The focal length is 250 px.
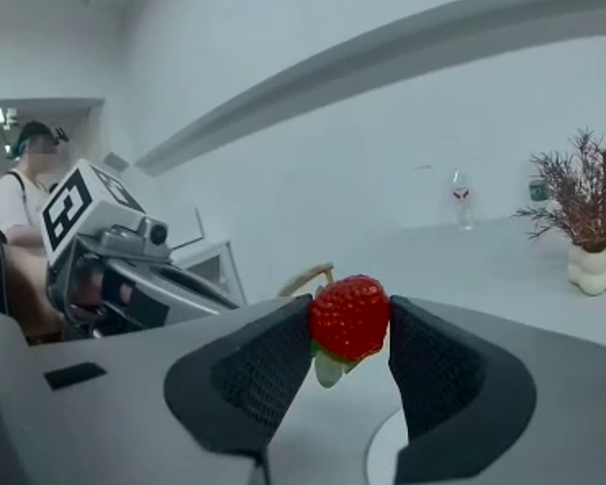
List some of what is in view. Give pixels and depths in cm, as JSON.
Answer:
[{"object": "red strawberry", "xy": [348, 318], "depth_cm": 10.9}]

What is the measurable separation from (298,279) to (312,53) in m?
0.854

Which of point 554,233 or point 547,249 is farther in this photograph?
point 554,233

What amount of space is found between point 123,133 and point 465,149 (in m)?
2.672

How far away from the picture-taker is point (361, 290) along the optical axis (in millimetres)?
108

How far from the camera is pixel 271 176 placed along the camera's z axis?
1256 mm

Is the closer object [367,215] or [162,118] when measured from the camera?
[367,215]

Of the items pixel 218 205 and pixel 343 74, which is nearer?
pixel 343 74

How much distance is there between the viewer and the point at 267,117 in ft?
3.756

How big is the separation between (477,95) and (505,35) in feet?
0.803

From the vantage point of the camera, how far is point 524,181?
24.01 inches

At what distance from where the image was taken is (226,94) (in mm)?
1069

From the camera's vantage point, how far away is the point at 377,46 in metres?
0.701

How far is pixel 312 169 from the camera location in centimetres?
109.5

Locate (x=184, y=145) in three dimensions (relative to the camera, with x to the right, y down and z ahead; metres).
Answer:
(-0.887, -0.663, 1.670)

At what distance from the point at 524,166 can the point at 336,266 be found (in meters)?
0.905

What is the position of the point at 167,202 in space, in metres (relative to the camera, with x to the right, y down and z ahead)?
(-1.173, -0.300, 2.065)

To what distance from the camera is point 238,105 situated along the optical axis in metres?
1.158
